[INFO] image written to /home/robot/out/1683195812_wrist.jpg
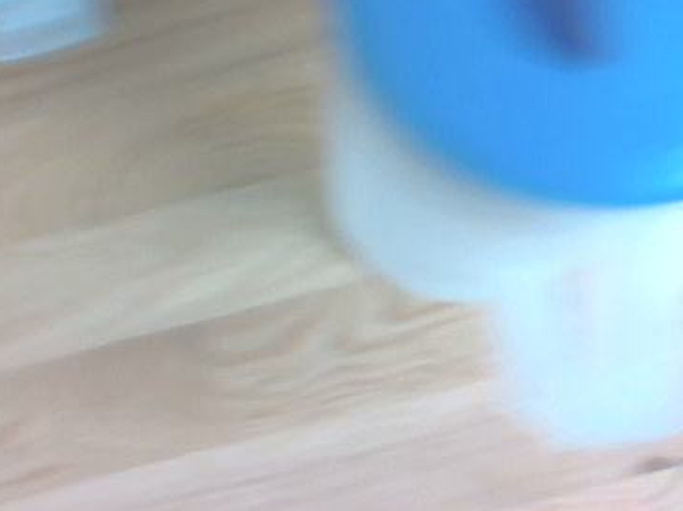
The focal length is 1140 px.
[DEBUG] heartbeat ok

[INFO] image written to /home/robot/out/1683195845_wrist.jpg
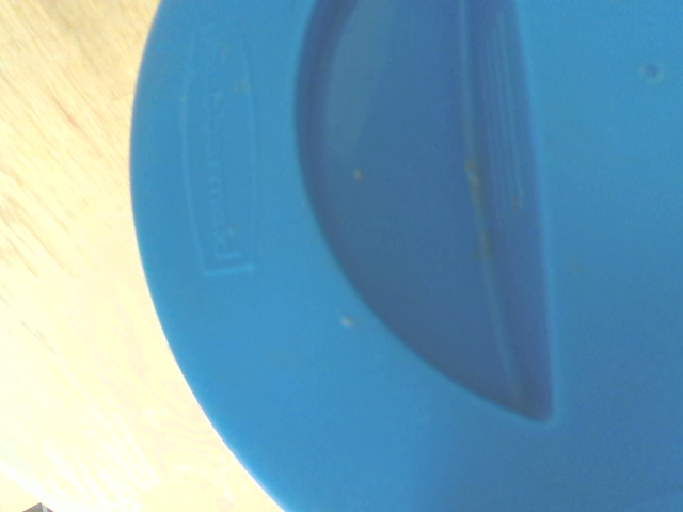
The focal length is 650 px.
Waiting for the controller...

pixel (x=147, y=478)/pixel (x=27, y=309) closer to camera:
Pixel (x=27, y=309)
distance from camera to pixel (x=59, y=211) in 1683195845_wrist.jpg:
0.33 meters
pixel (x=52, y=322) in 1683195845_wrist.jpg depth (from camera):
0.38 meters
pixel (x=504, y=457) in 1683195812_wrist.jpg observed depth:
0.47 meters
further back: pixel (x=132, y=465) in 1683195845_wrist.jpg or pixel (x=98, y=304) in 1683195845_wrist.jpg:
Pixel (x=132, y=465) in 1683195845_wrist.jpg
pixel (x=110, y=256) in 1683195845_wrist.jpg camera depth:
0.35 meters
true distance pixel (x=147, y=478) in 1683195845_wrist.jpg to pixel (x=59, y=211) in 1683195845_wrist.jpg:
0.25 meters
